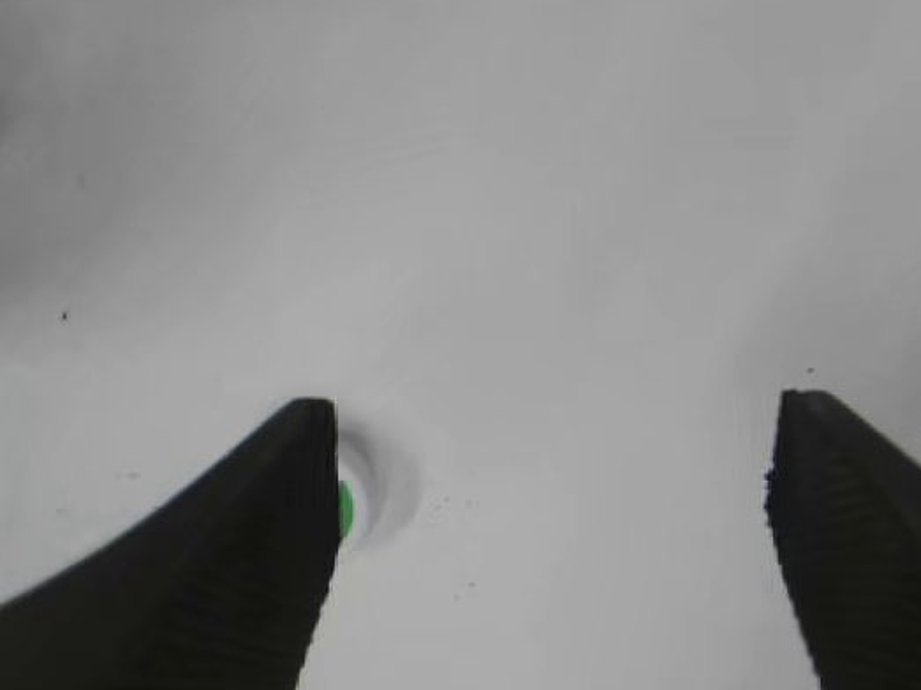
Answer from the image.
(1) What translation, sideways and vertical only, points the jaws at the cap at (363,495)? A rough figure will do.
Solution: 5 centimeters to the left / 6 centimeters down
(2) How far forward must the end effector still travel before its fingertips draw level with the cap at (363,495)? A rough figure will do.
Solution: 7 centimeters
